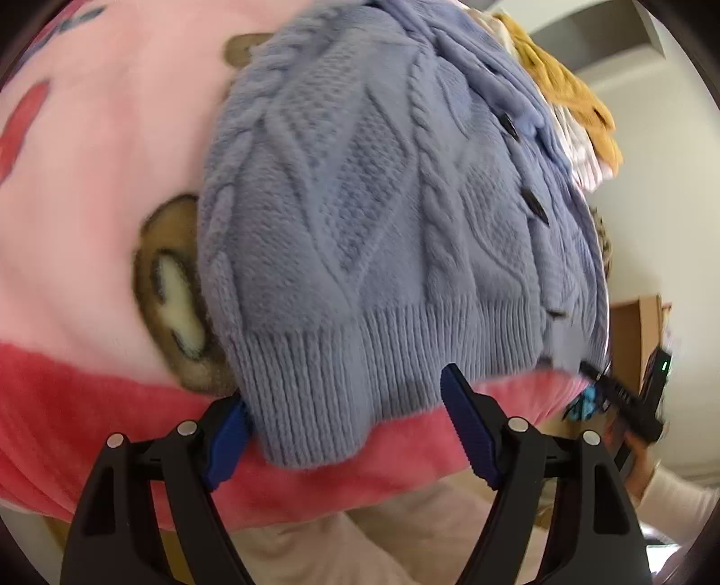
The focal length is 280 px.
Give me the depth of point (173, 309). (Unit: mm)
81
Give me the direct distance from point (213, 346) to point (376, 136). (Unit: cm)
12.5
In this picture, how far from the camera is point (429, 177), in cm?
13.4
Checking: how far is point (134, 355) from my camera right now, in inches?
2.8
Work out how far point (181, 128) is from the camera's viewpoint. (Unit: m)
0.085
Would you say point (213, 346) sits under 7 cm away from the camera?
No
